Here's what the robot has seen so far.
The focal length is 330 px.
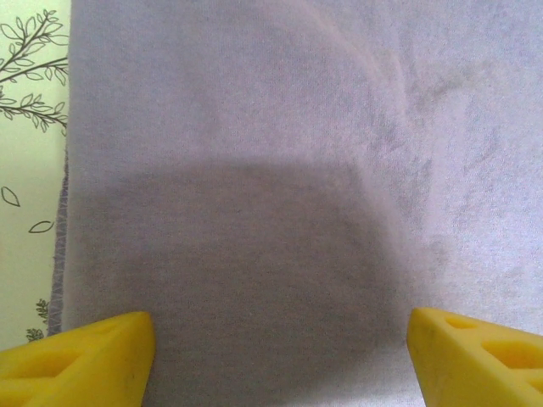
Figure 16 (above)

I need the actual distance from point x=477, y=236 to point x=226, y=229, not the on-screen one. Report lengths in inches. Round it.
~4 in
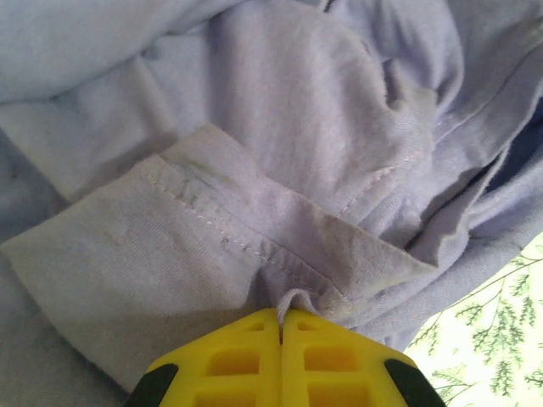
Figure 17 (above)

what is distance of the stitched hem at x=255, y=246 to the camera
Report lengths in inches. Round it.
~4 in
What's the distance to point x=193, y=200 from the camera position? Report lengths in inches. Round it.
~4 in
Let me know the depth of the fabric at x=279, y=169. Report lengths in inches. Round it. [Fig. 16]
~4 in
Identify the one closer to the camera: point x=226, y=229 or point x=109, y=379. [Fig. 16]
point x=109, y=379
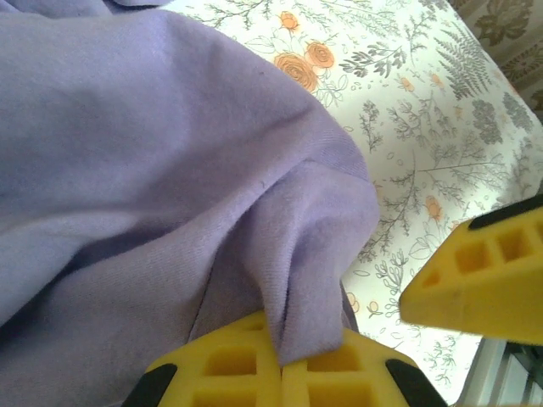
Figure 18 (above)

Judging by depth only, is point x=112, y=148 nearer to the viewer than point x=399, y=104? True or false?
true
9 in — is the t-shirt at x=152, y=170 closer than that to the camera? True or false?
true
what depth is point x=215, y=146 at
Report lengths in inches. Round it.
~4 in
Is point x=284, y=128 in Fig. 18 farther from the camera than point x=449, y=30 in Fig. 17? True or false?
false
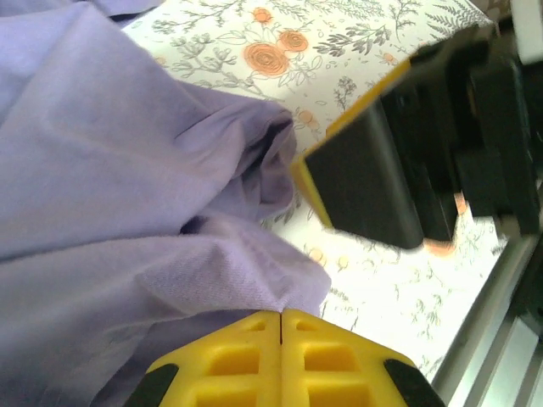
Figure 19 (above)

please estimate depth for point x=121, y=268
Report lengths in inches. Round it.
~5 in
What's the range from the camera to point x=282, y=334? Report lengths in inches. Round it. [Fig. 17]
~3 in
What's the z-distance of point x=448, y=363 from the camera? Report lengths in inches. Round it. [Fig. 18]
~9 in
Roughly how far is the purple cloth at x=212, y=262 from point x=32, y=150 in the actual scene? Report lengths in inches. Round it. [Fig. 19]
~3 in
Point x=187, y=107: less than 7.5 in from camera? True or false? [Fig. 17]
true
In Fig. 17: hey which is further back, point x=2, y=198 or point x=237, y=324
point x=2, y=198
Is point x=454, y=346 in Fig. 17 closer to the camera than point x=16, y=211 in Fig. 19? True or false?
false
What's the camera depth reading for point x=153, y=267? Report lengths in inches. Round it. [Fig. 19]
~5 in
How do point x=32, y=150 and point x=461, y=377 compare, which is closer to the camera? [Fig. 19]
point x=32, y=150
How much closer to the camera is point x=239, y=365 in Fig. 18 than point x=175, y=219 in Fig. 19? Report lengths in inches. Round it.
3 in
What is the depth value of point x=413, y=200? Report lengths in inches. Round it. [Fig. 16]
~5 in
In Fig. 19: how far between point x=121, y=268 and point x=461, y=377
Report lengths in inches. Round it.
~9 in
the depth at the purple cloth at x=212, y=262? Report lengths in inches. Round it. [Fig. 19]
~5 in
